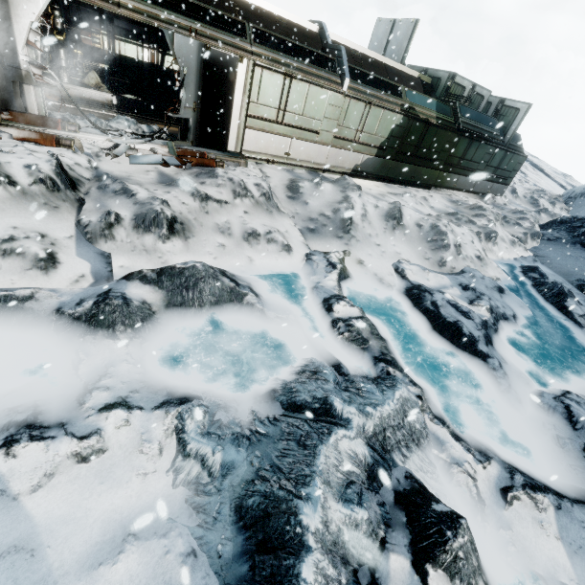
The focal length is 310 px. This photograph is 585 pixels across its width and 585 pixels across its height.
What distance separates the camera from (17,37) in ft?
23.0

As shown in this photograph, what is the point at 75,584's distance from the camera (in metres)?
2.48

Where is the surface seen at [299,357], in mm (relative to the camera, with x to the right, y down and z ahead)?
(124, 1172, 5467)

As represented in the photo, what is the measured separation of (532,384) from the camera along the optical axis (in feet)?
21.1

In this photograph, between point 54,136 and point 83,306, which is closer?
point 83,306

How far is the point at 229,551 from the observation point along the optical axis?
2.81 meters

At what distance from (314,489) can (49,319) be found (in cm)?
440

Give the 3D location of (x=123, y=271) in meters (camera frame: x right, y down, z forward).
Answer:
(-3.20, -0.39, 5.89)

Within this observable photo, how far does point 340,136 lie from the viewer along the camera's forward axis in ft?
40.3

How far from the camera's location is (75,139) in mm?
7446

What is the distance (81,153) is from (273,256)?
537 cm

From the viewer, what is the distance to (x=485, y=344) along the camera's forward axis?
268 inches

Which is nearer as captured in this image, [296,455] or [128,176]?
[296,455]

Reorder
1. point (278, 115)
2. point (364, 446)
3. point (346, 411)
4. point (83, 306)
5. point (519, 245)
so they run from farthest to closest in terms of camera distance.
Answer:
point (519, 245) > point (278, 115) > point (83, 306) > point (346, 411) > point (364, 446)

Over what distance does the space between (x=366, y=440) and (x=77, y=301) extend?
4753mm

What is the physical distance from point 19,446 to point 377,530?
12.2 feet

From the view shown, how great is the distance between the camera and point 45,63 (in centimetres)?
1242

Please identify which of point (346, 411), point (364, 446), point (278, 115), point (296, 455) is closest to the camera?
point (296, 455)

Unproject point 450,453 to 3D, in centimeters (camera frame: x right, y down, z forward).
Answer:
(228, 232, 434)

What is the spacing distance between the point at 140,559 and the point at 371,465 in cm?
250

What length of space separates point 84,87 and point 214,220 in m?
11.2

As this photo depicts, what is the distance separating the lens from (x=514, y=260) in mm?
13338

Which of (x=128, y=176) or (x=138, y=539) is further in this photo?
(x=128, y=176)
